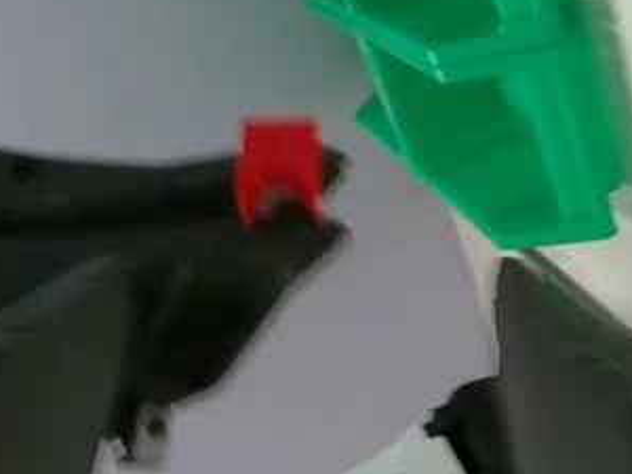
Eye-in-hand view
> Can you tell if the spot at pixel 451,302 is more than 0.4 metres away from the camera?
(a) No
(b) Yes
(b) Yes
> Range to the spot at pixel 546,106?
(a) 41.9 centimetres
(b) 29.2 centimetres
(a) 41.9 centimetres
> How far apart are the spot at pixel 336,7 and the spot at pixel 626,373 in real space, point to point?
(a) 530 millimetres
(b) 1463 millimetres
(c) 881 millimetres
(a) 530 millimetres
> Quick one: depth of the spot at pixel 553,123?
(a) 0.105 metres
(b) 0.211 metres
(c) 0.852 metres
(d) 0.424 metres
(d) 0.424 metres
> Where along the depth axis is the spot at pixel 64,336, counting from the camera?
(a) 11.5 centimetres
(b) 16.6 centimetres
(a) 11.5 centimetres
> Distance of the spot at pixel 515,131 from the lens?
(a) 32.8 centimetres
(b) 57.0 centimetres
(b) 57.0 centimetres
